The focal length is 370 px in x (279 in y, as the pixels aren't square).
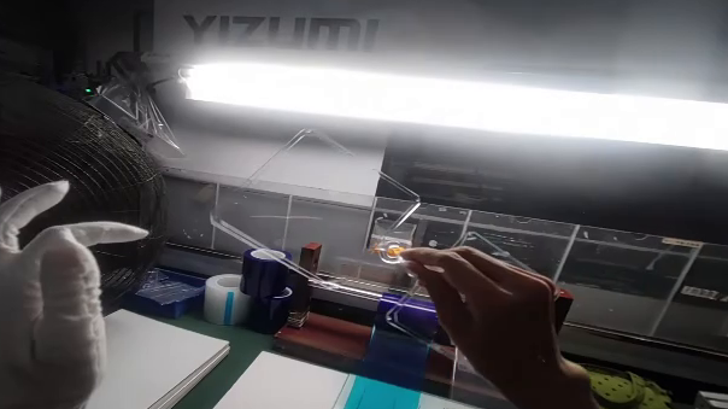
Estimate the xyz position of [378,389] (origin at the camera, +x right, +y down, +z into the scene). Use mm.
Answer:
(29, 518, 779)

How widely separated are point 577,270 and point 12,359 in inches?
38.85

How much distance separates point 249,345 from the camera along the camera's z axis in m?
0.820

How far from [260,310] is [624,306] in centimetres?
85.1

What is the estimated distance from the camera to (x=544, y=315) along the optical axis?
0.689ft

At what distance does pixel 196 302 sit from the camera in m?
0.973

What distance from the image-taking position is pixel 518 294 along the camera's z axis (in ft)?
0.669

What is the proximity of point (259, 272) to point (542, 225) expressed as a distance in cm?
68.3

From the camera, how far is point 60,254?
14.1 cm

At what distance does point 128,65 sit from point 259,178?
0.463m

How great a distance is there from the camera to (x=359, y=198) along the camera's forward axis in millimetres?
930

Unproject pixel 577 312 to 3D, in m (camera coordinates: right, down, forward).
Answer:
(0.484, 0.330, 0.904)

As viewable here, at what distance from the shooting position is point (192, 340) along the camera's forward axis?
2.668ft

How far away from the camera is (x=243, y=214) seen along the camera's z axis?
995mm

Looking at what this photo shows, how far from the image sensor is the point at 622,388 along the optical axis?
34.85 inches

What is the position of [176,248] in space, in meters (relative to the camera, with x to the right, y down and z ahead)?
(-0.552, 0.170, 1.036)
